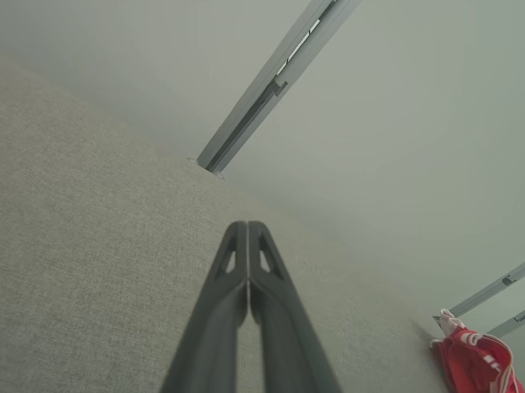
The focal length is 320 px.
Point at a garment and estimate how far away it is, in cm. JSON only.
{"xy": [473, 355], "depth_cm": 42.8}
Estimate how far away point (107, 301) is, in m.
0.21
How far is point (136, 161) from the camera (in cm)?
35.4
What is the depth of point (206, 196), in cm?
39.5
